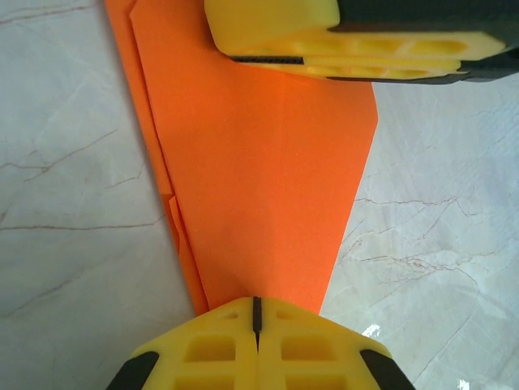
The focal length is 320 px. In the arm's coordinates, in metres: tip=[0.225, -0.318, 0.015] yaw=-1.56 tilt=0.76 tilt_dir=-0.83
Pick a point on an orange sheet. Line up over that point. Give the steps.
Orange sheet: pixel (260, 150)
Where the gripper would land: (250, 313)
Offset right in the image ~ 0.003 m
Offset up in the image ~ 0.049 m
Image right, in the arm's axes = (cos(yaw), sin(yaw)) = (cos(-1.56), sin(-1.56)) = (0.011, -1.000)
Image up, in the arm's axes = (-sin(yaw), cos(yaw)) = (1.000, 0.011)
Move = offset right * image right + offset up * image up = 0.003 * (0.011, -1.000) + 0.049 * (1.000, 0.011) = (0.049, -0.002) m
Target = tip + move = (0.225, -0.318) + (0.049, -0.002) = (0.274, -0.320) m
Distance to move = sqrt(0.049**2 + (-0.002)**2) = 0.049 m
Already lined up (within 0.02 m)? 0.049 >= 0.02, so no
